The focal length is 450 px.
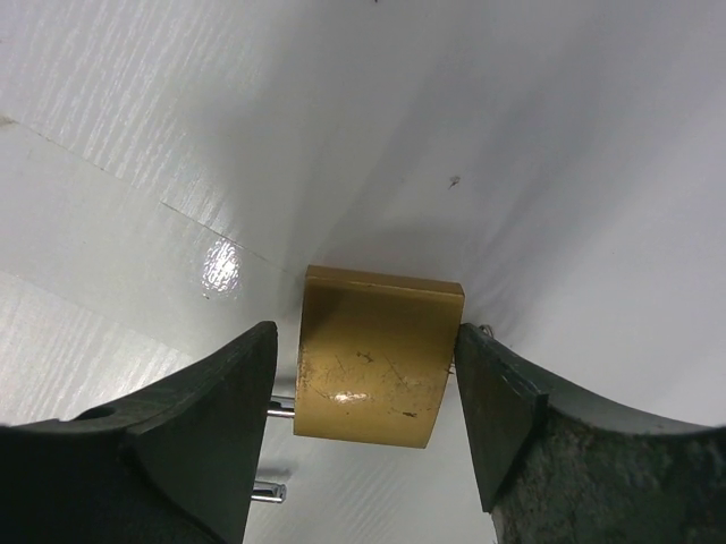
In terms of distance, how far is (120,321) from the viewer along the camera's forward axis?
0.151m

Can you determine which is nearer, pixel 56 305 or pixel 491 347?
pixel 491 347

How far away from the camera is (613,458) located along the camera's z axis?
5.4cm

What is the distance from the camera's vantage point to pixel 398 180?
137mm

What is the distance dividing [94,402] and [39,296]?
47 millimetres

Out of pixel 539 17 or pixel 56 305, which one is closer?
pixel 539 17

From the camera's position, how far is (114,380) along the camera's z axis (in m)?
0.162

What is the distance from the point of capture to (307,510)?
202 mm

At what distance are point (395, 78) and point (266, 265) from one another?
0.229 ft

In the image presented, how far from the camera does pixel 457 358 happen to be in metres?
0.145

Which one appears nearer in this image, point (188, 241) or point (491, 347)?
point (491, 347)

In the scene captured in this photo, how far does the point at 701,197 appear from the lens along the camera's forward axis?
0.147 meters

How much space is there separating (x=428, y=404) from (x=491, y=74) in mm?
105

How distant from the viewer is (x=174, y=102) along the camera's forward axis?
122 millimetres

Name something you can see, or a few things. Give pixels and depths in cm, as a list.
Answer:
- large padlock (374, 380): 14.7 cm

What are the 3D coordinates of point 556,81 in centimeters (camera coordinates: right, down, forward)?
(5.5, -5.7, 12.7)

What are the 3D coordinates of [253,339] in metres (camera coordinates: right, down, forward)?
(-0.032, 0.017, 0.124)
